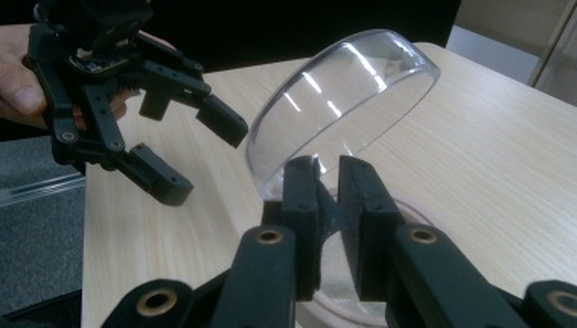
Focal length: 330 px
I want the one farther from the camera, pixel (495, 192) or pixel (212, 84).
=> Pixel (212, 84)
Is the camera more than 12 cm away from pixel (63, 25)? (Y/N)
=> Y
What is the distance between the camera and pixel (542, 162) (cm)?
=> Around 33.9 cm
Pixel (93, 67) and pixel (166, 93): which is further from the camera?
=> Pixel (166, 93)
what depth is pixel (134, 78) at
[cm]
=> Around 22.8 cm
